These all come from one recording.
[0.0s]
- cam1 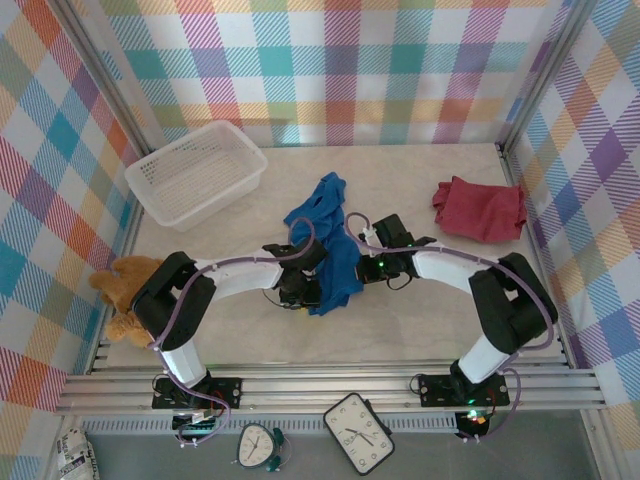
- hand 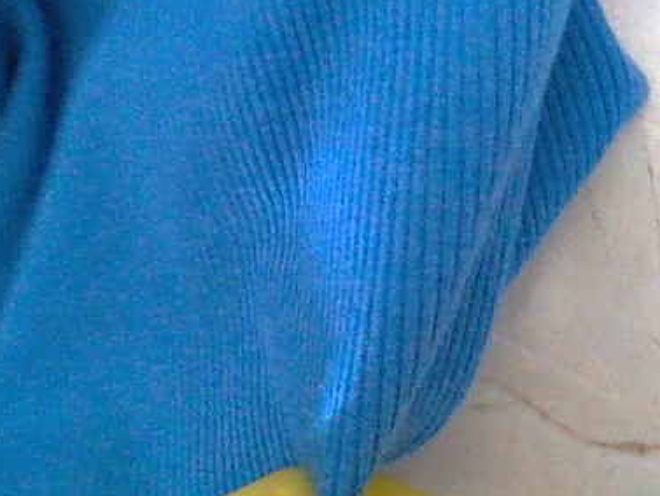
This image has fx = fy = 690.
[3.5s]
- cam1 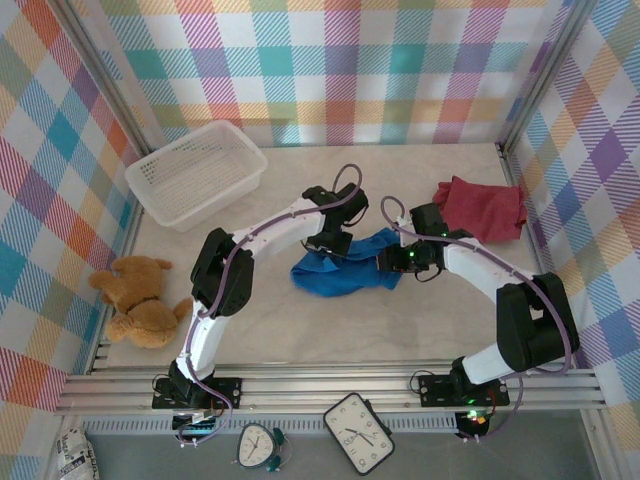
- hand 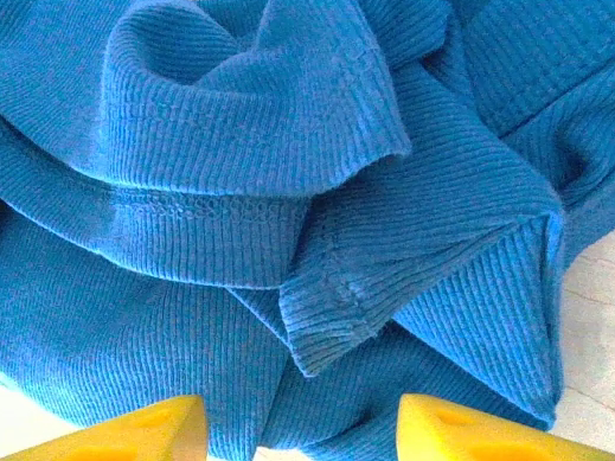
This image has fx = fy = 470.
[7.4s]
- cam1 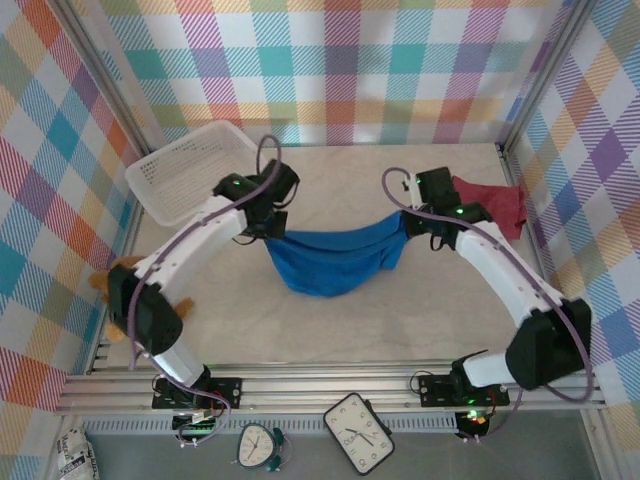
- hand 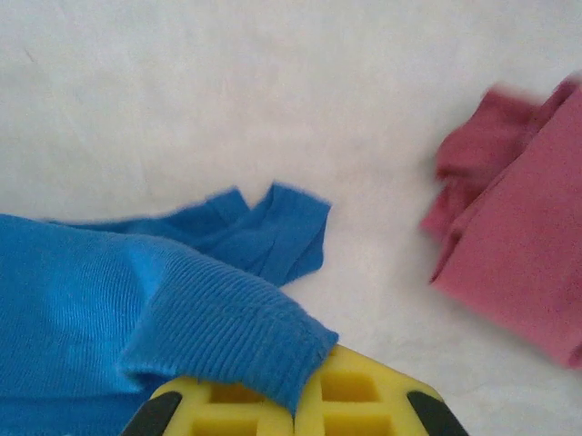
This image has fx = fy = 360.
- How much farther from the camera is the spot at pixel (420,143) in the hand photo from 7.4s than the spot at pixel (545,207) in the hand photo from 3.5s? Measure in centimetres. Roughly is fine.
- 22 centimeters
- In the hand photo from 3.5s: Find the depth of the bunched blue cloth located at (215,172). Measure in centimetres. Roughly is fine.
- 9 centimeters
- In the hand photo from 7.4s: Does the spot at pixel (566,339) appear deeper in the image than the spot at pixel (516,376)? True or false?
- false
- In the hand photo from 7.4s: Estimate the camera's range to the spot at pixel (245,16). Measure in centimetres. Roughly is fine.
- 32 centimeters
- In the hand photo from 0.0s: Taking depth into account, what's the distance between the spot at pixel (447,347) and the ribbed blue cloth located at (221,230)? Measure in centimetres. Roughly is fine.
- 4 centimeters
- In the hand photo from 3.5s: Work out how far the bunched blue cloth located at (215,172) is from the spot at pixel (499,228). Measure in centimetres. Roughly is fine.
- 6 centimeters
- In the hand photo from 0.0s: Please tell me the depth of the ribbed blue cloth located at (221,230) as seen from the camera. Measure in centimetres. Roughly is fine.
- 12 centimeters
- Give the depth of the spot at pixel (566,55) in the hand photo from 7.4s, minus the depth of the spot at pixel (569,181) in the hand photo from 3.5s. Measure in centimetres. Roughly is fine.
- 24 centimeters
